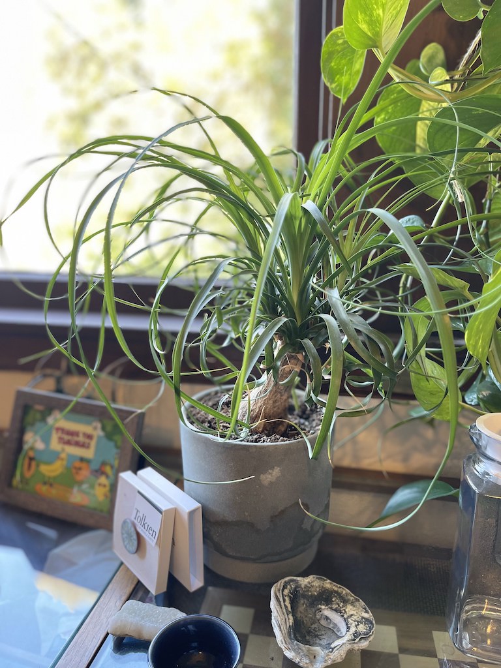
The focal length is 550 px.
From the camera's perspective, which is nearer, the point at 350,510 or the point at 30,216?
the point at 350,510

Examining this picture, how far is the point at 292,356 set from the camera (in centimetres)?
61

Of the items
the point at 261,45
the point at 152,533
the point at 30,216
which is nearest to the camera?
the point at 152,533

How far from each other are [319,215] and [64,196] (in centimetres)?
83

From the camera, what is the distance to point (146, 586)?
2.23 ft

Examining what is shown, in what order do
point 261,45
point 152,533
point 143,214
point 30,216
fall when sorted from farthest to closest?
point 30,216 > point 261,45 > point 152,533 > point 143,214

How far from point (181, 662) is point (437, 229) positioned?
0.50 m

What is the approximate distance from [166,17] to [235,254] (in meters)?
0.56

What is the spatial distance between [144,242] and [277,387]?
1.18ft

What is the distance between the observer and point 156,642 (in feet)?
1.78

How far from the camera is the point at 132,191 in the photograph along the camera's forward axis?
44.0 inches

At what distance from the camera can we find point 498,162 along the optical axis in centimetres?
54

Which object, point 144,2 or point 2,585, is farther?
point 144,2

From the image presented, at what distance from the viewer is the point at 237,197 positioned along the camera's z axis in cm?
57

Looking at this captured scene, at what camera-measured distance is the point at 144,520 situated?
2.21 ft

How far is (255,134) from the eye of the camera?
106 cm

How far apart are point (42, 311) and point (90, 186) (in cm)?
66

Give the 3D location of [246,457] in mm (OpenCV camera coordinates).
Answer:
(-5, 131, 589)

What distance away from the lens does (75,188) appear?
116 cm

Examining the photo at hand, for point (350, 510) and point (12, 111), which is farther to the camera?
point (12, 111)

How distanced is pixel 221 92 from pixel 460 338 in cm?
64

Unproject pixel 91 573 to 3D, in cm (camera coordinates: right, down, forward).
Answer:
(-22, 33, 77)

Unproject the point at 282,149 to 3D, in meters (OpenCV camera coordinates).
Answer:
(0.06, -0.32, 0.96)
